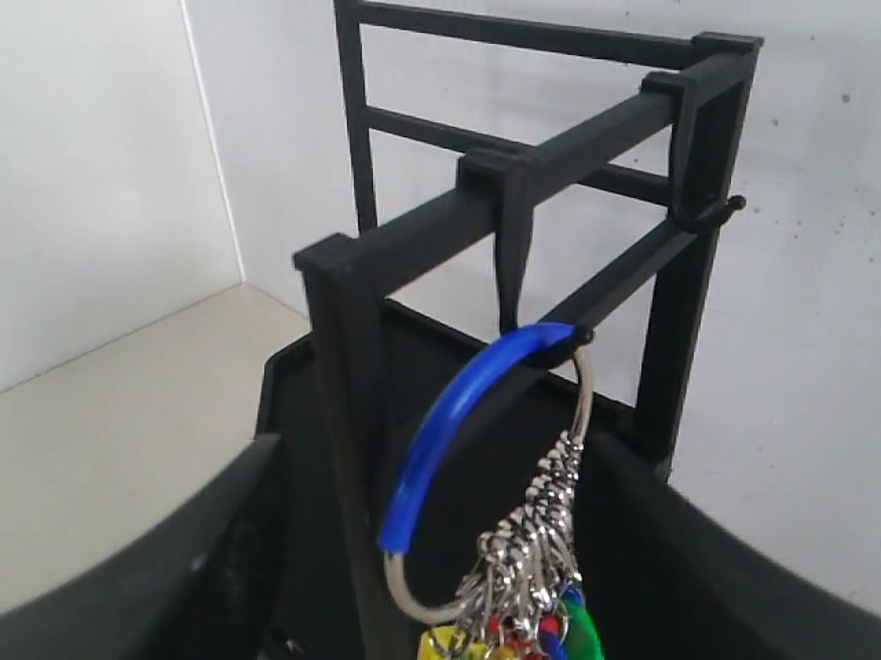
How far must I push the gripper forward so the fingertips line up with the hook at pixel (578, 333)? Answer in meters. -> 0.063 meters
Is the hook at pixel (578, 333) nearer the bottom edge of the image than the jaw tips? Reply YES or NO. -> NO
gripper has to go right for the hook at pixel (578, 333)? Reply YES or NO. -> YES
